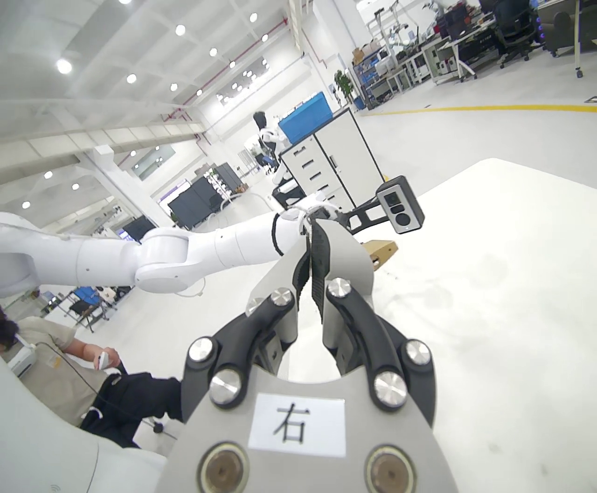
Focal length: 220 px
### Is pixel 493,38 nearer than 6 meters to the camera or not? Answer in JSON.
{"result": true}

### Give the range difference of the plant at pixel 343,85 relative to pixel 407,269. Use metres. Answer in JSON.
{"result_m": 5.26}

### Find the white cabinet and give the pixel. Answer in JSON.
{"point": [336, 158]}

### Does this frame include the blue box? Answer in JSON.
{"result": true}

